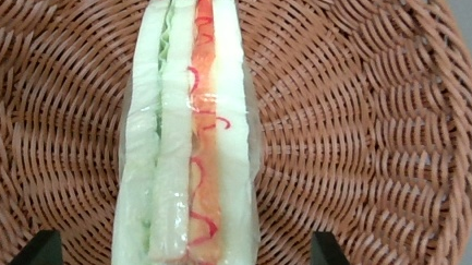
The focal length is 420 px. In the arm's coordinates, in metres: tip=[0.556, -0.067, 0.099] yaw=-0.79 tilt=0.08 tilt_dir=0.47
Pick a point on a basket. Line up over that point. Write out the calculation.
Basket: at (0, 108)
Spot straight below the gripper: (189, 238)
Gap right in the picture ≈ -0.113 m
Gap up in the picture ≈ 0.044 m
Picture right, in the arm's axes = (cos(yaw), sin(yaw)) = (cos(-0.79), sin(-0.79)) = (0.704, -0.710)
Picture up, in the arm's axes = (-sin(yaw), cos(yaw)) = (0.710, 0.704)
Move = gap right × picture right + gap up × picture up = -0.113 × (0.704, -0.710) + 0.044 × (0.710, 0.704) = (-0.048, 0.111) m
New position = tip + move = (0.556, -0.067) + (-0.048, 0.111) = (0.508, 0.044) m
Length of the move = √((-0.048)² + 0.111²) = 0.121 m
Lined up before moving (within 0.02 m)? 0.121 ≥ 0.02, so no
